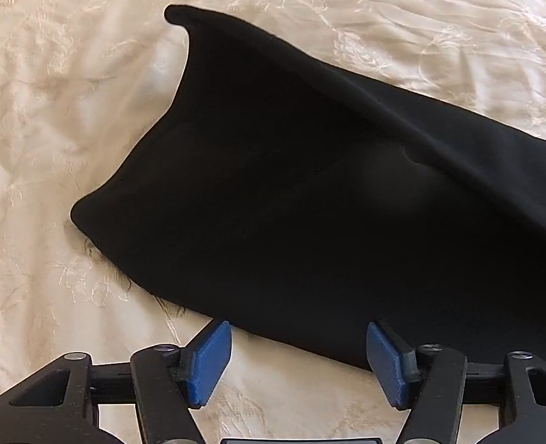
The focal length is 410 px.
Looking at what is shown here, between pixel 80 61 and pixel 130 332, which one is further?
pixel 80 61

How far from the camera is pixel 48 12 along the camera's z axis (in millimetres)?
432

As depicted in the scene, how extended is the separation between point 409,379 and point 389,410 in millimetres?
132

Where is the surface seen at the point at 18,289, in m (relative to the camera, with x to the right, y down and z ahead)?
(-0.209, 0.053, 0.284)

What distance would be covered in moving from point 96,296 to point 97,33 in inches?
12.96

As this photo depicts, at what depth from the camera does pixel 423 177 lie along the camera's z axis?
0.25m

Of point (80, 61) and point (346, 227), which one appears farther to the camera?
point (80, 61)

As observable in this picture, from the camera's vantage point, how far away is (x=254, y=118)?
315mm

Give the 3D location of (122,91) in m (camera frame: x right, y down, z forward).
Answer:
(-0.153, -0.132, 0.380)

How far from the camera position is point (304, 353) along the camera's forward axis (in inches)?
8.86

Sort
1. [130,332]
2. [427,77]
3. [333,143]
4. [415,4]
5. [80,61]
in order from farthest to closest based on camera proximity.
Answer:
[80,61]
[415,4]
[427,77]
[333,143]
[130,332]

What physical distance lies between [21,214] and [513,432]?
385mm

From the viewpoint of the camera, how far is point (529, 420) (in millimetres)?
59

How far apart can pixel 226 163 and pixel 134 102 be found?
143 mm

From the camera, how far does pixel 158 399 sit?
0.253ft

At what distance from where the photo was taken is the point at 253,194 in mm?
279

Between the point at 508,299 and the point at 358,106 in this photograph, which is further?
the point at 358,106

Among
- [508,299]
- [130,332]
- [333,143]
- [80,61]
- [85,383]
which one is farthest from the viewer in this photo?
[80,61]

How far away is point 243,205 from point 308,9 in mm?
236

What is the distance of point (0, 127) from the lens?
380 mm

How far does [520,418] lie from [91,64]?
472 mm

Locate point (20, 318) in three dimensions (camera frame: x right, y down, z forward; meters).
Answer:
(-0.201, 0.074, 0.271)

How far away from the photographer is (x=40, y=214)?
321 millimetres
